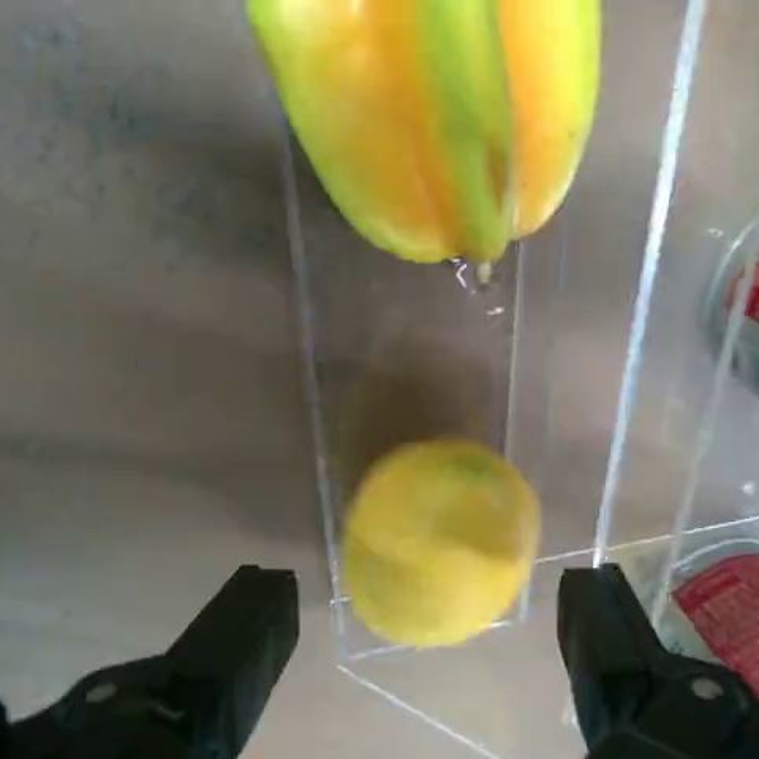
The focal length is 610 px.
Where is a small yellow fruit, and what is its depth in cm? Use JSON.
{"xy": [438, 543], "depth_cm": 18.1}
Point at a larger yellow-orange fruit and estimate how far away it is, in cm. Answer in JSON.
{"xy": [437, 111], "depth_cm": 11.8}
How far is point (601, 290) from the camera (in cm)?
22.1
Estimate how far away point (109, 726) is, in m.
0.08
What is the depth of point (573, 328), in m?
0.23
